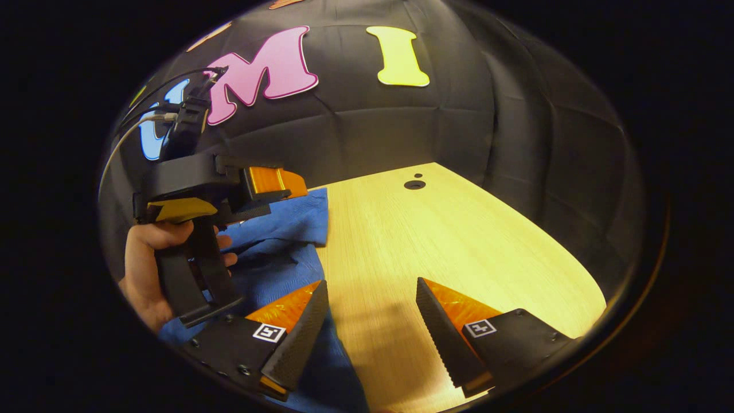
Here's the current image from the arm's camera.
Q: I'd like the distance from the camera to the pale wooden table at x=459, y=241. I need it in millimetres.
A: 247
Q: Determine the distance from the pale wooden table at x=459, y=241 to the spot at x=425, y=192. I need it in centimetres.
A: 18.2
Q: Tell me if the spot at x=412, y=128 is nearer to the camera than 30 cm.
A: no
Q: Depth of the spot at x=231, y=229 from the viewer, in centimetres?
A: 35.9
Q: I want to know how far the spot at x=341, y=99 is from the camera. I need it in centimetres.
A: 39.5
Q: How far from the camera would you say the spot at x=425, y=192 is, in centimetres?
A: 40.0
